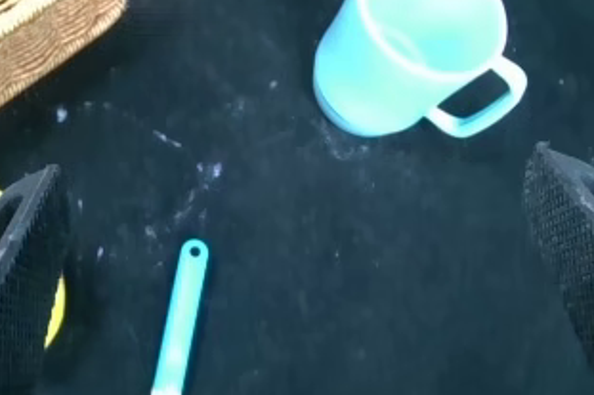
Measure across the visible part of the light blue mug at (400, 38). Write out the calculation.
Physical size ≈ 9.3 cm
Edge pixels: (323, 38), (505, 38)
Apparent size = 505 − 323 = 182 px
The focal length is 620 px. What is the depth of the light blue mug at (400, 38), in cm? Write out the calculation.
Distance = focal length × physical size / apparent size = 620 × 9.3 / 182 = 31.7 cm
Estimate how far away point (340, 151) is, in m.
0.374
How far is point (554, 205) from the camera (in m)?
0.113
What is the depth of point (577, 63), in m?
0.436
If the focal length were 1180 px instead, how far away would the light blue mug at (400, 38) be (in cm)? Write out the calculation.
Distance = focal length × physical size / apparent size = 1180 × 9.3 / 182 = 60.3 cm
